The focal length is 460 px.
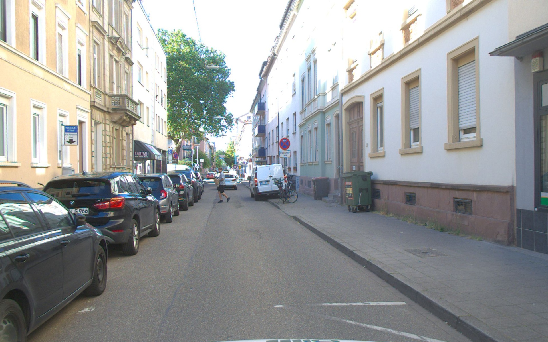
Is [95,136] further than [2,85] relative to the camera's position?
Yes

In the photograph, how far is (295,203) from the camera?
2125cm

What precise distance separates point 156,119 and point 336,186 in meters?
26.1

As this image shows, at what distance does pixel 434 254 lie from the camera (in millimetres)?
7805

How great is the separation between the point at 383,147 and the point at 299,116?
1713cm

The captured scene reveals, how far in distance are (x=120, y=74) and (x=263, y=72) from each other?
111ft

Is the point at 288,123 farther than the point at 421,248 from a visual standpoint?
Yes

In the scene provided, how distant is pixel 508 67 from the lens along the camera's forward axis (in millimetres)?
8492

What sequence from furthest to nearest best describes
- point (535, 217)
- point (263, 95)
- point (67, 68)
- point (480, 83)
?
point (263, 95)
point (67, 68)
point (480, 83)
point (535, 217)

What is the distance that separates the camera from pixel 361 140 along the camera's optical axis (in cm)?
1832

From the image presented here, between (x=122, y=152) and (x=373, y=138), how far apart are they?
57.4 feet

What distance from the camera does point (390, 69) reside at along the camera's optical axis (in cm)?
1454

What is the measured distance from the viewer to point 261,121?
65.2 metres

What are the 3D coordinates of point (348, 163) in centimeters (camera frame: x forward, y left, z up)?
(1976, -299, 19)

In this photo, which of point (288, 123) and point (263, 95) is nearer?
point (288, 123)

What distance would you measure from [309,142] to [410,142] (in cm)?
1444

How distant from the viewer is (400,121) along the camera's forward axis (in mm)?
13767

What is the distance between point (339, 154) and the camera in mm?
22015

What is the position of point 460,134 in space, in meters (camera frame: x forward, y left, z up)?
(10.54, -4.16, 0.73)

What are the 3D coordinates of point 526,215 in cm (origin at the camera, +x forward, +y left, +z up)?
(811, -436, -79)

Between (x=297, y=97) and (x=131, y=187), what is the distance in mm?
24550

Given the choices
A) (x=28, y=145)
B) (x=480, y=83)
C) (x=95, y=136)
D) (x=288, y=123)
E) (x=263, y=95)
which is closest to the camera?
(x=480, y=83)

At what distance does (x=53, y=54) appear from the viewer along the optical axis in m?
17.4
